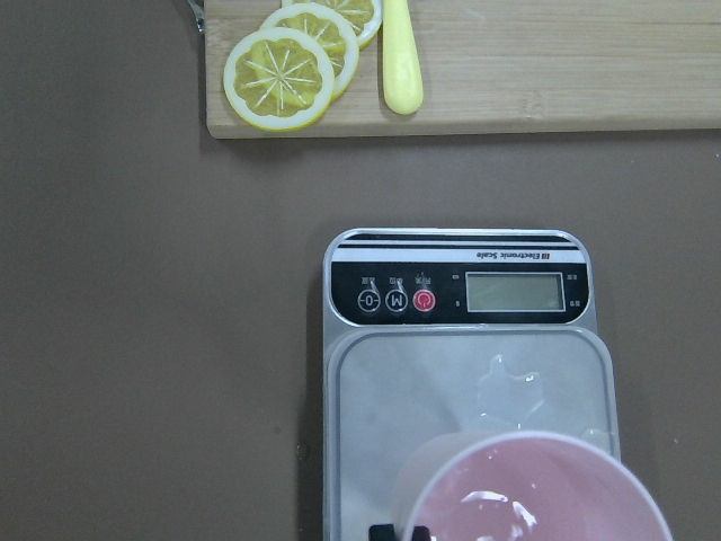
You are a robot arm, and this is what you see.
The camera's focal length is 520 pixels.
From where this photo was taken, how far away is point (x=615, y=318), in centimeters? Tell me briefly. Answer: About 30.8 centimetres.
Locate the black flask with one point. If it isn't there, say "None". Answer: None
Please report the distance between the lens and point (x=221, y=393). Report lengths in centimeters. Tell me briefly. Answer: It's 27.7 centimetres away.
I'm trying to tell which is farther from the camera, the platform at (x=513, y=389) or point (x=552, y=205). Tell me briefly. If it isn't there, say "None". Answer: Point (x=552, y=205) is the more distant one.
Point to the scale. If it isn't there, say "None". Answer: (x=451, y=373)
